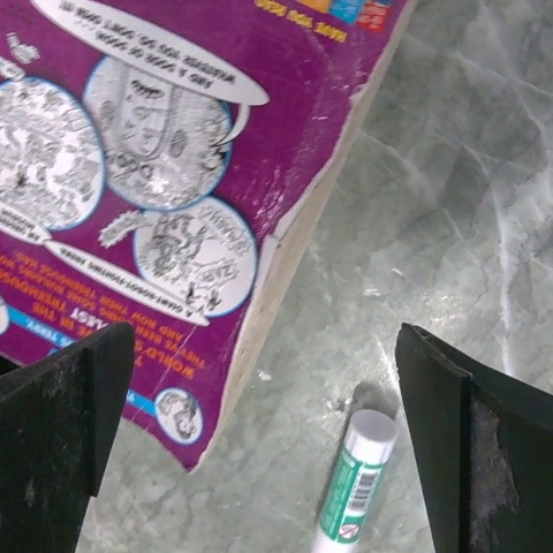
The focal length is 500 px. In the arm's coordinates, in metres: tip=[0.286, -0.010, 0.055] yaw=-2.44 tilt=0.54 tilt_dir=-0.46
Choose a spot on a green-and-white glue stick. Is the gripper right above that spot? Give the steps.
Green-and-white glue stick: at (351, 478)
Where the gripper would land: (299, 277)
Offset right in the picture ≈ 0.026 m
Offset up in the picture ≈ -0.081 m
Picture right, in the arm's axes = (cos(yaw), sin(yaw)) = (cos(-2.44), sin(-2.44)) = (-0.764, -0.645)
Picture up, in the arm's axes = (-sin(yaw), cos(yaw)) = (0.645, -0.764)
Move = offset right × picture right + offset up × picture up = 0.026 × (-0.764, -0.645) + (-0.081) × (0.645, -0.764) = (-0.072, 0.045) m
New position = tip + move = (0.286, -0.010) + (-0.072, 0.045) = (0.214, 0.035) m
Distance to move = √((-0.072)² + 0.045²) = 0.085 m
Lined up (within 0.02 m)? 0.085 ≥ 0.02, so no
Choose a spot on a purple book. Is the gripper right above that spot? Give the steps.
Purple book: at (133, 150)
Where the gripper would land: (299, 277)
Offset right in the picture ≈ -0.048 m
Offset up in the picture ≈ 0.050 m
Picture right, in the arm's axes = (cos(yaw), sin(yaw)) = (cos(-2.44), sin(-2.44)) = (-0.764, -0.645)
Picture up, in the arm's axes = (-sin(yaw), cos(yaw)) = (0.645, -0.764)
Move = offset right × picture right + offset up × picture up = -0.048 × (-0.764, -0.645) + 0.050 × (0.645, -0.764) = (0.069, -0.007) m
New position = tip + move = (0.286, -0.010) + (0.069, -0.007) = (0.355, -0.017) m
Distance to move = √(0.069² + (-0.007)²) = 0.069 m
Lined up (within 0.02 m)? 0.069 ≥ 0.02, so no
